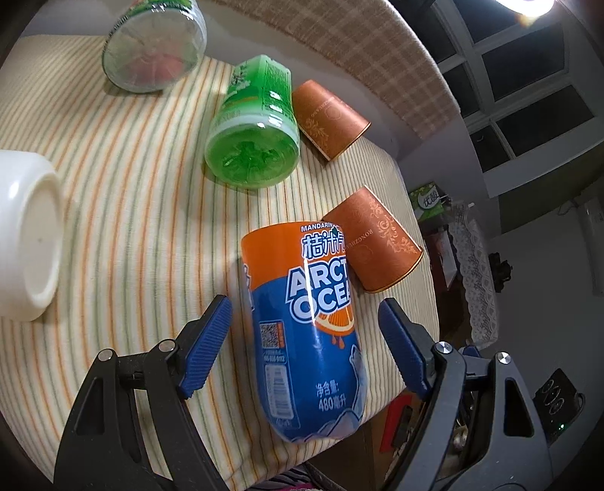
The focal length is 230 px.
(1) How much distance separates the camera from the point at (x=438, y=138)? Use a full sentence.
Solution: The picture puts the point at (x=438, y=138) at a depth of 466 mm.
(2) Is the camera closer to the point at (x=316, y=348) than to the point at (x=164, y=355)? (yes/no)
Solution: no
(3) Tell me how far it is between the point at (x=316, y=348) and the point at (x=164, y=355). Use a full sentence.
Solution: The straight-line distance between the point at (x=316, y=348) and the point at (x=164, y=355) is 67 mm.
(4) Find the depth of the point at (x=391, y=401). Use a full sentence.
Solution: The z-distance from the camera to the point at (x=391, y=401) is 214 mm.
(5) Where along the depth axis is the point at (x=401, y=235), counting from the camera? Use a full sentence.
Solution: The camera sees the point at (x=401, y=235) at a depth of 192 mm.
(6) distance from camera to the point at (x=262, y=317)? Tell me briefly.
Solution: The point at (x=262, y=317) is at a depth of 111 mm.
